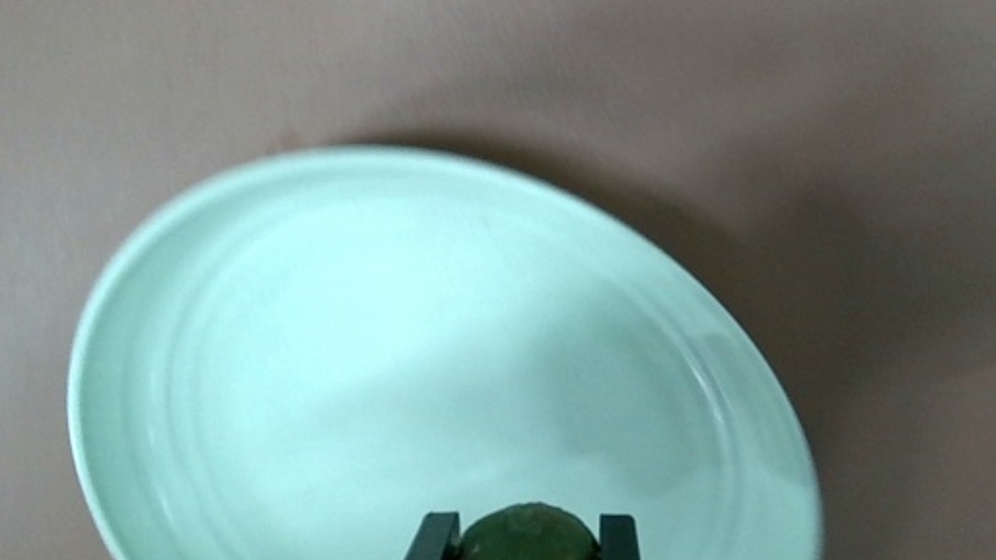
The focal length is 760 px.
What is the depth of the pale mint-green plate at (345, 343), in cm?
19.2
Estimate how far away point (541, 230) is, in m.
0.173
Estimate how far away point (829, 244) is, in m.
0.176
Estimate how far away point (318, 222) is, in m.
0.183
